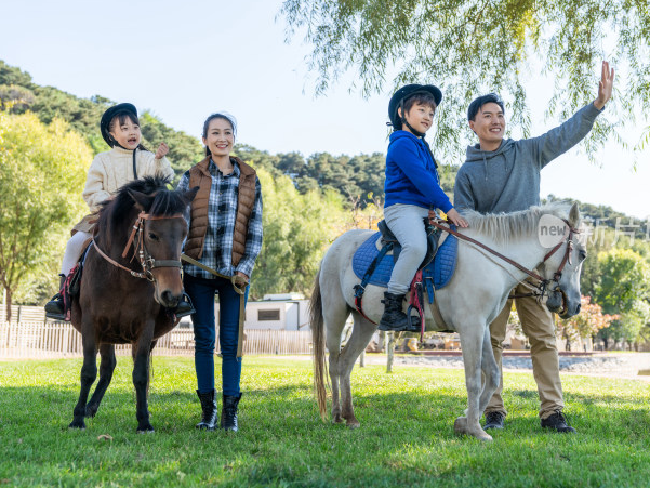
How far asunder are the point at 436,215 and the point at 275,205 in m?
36.3

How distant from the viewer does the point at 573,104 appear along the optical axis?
948cm

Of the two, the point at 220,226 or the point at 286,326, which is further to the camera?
the point at 286,326

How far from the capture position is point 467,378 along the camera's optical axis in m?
4.48

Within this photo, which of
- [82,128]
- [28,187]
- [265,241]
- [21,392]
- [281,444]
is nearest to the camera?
[281,444]

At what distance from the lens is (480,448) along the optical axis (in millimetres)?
3820

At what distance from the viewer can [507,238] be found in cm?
468

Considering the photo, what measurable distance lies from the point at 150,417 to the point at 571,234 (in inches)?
152

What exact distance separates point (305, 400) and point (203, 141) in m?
3.25

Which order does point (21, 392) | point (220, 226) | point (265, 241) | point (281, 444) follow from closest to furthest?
point (281, 444) → point (220, 226) → point (21, 392) → point (265, 241)

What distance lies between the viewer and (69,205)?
28.7m

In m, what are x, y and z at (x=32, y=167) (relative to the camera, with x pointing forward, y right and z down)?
(28.40, -13.09, -3.45)

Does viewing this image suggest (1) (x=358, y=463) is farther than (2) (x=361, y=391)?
No

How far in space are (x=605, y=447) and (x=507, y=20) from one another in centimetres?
745

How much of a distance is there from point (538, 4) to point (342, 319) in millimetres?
6966

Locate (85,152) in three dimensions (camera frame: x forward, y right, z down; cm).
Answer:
(3139, -1188, -458)

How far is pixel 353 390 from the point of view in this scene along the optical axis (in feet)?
27.5

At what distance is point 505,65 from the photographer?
944 cm

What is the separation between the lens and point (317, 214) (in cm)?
4126

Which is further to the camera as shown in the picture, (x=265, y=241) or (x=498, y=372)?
(x=265, y=241)

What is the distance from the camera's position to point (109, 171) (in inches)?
215

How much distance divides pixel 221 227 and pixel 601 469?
3.27 meters

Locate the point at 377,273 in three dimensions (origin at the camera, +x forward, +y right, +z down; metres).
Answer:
(4.85, 0.41, 0.23)
